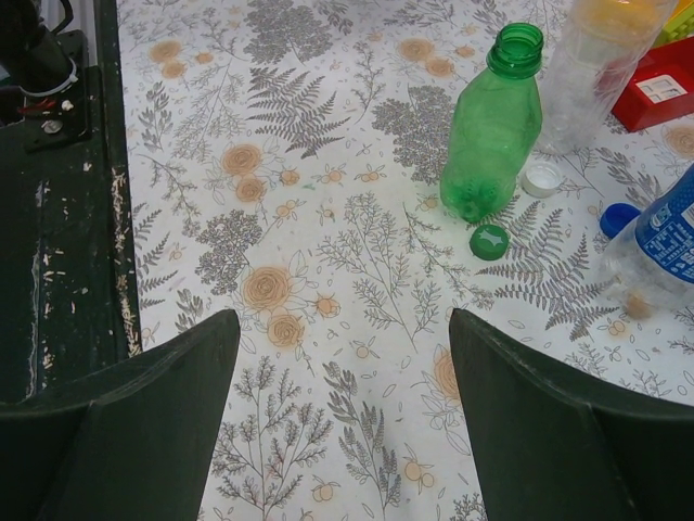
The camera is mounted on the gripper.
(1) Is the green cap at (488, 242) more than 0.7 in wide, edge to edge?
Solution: yes
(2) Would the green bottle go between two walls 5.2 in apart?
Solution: yes
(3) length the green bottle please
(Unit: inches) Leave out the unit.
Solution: 5.8
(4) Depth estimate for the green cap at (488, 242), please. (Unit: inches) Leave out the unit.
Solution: 13.7
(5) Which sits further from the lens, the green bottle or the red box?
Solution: red box
